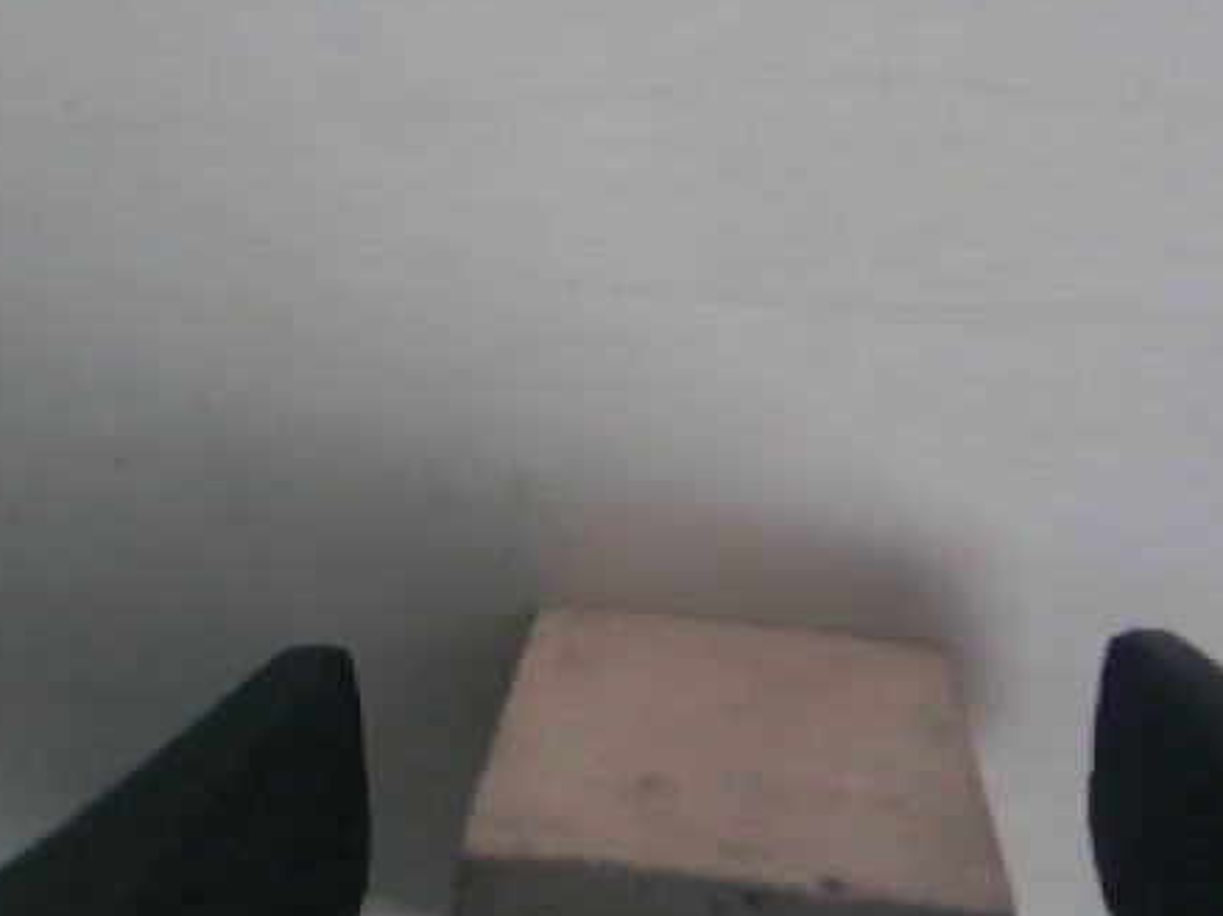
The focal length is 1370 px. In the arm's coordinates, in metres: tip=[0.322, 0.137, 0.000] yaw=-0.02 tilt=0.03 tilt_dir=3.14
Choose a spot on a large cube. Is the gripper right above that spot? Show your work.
Large cube: pixel (732, 872)
Spot straight below the gripper: (731, 747)
Gap right in the picture ≈ 0.001 m
Gap up in the picture ≈ 0.006 m (measured parallel to the ground, though from here the point appears below the landing spot)
Picture right, in the arm's axes = (cos(yaw), sin(yaw)) = (cos(-0.02), sin(-0.02)) = (1.000, -0.020)
Picture up, in the arm's axes = (-sin(yaw), cos(yaw)) = (0.020, 1.000)
Move = gap right · picture right + gap up · picture up = 0.001 · (1.000, -0.020) + 0.006 · (0.020, 1.000) = (0.001, 0.006) m
New position = tip + move = (0.322, 0.137) + (0.001, 0.006) = (0.323, 0.143) m
Length of the move = √(0.001² + 0.006²) = 0.006 m
Lined up (within 0.02 m)? 0.006 < 0.02, so yes
